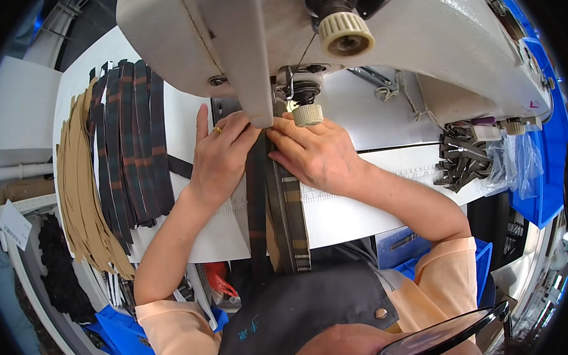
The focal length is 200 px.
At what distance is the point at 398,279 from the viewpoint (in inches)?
10.15

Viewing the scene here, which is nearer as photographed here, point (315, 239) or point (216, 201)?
point (216, 201)

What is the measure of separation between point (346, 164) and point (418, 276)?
0.738 ft

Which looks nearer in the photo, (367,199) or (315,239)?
(367,199)

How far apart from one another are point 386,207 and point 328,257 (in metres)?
0.216

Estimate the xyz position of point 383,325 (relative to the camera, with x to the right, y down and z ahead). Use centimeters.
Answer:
(11.3, 16.2, 15.3)

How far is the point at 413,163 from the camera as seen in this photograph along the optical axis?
10.18 inches

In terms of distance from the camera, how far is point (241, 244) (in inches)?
10.08

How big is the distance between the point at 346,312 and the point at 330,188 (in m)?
0.153

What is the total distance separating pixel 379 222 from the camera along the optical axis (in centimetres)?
26.3

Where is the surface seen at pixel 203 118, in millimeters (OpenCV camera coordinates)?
(-89, -67, 202)

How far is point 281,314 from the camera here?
20.4cm

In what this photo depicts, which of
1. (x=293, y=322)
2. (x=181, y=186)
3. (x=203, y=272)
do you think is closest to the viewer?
(x=293, y=322)

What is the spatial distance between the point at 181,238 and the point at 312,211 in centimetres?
17.2

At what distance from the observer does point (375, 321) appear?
0.534 ft

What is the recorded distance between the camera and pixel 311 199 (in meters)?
0.257

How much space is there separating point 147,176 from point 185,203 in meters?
0.089

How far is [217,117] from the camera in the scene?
244 millimetres

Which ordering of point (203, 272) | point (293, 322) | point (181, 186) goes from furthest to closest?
point (203, 272) > point (181, 186) > point (293, 322)

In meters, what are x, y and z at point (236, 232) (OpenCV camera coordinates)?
(-0.064, 0.073, 0.254)

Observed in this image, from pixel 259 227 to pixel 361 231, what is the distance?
145 millimetres

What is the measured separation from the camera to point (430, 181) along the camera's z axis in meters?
0.261
